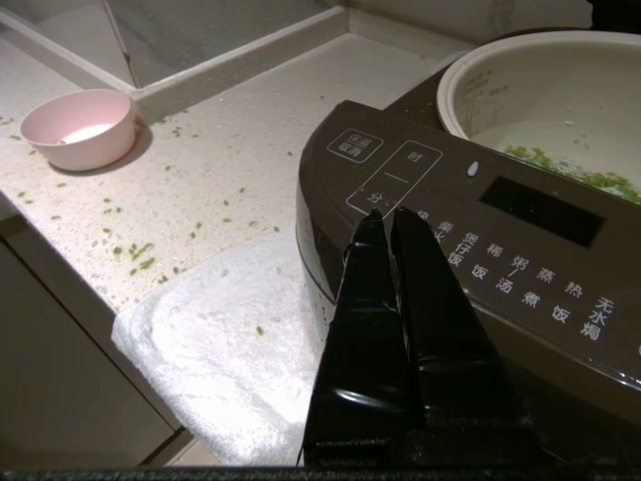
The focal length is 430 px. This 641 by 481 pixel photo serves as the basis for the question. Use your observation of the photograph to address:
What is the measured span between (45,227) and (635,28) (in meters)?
0.578

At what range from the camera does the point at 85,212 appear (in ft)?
1.576

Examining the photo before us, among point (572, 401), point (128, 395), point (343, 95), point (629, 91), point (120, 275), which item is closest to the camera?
point (572, 401)

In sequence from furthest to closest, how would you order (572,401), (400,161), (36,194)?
1. (36,194)
2. (400,161)
3. (572,401)

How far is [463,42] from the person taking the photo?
645mm

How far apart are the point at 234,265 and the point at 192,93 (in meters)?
0.317

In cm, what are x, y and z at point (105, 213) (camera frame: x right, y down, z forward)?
(-22.5, -2.8, 47.8)

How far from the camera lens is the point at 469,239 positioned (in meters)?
0.151

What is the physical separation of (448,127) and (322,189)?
0.110m

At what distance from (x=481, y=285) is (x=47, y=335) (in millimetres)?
704

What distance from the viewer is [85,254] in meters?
0.442

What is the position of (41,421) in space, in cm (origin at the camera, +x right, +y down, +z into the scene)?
(-45.0, 29.6, 74.3)

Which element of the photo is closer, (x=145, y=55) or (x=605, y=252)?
(x=605, y=252)

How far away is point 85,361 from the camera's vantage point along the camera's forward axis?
0.736m

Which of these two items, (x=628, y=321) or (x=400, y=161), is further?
(x=400, y=161)

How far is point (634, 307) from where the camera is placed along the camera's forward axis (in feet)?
0.414

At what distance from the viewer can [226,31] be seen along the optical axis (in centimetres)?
62.0

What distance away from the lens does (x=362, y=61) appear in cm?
68.7

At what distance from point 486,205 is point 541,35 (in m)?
0.244

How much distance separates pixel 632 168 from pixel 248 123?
1.429ft

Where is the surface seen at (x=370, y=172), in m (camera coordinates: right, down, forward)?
(0.022, -0.028, 0.179)

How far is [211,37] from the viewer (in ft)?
1.993
